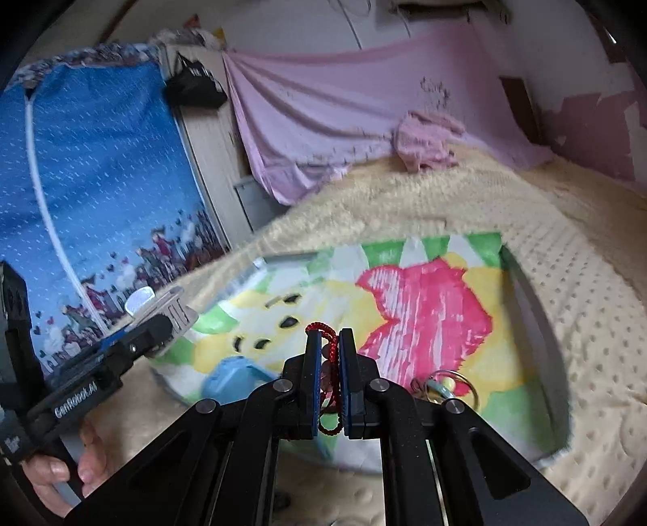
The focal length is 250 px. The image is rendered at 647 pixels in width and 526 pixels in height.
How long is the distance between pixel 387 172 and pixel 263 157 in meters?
0.733

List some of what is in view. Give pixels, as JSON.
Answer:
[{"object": "red cord bracelet", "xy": [333, 342]}]

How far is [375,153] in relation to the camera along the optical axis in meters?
1.067

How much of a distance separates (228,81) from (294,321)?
5.844 feet

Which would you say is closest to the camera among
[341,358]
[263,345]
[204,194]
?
[341,358]

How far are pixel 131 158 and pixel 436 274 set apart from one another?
3.576 ft

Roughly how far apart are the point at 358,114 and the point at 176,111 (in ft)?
3.311

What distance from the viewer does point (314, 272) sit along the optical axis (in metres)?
0.342

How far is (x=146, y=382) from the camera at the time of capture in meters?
0.215

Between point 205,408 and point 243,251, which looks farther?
point 243,251

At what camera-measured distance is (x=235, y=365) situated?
0.176 meters

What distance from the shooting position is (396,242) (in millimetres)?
298

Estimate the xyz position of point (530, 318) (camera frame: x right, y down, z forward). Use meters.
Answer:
(0.175, 0.039, 0.156)

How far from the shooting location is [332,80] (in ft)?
3.904

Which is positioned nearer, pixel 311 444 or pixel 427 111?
pixel 311 444

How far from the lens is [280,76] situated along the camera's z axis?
4.020 ft

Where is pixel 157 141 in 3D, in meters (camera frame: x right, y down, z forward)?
(-0.741, -0.577, 0.795)

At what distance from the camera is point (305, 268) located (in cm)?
35.5
